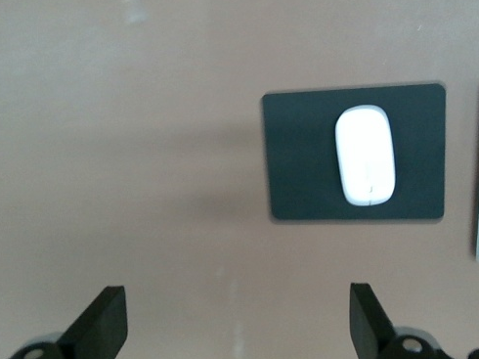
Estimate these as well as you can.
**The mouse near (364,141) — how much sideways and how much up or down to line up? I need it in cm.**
About 12.1 centimetres to the right and 4.7 centimetres up.

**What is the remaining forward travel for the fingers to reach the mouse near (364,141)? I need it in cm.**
26.2 centimetres.

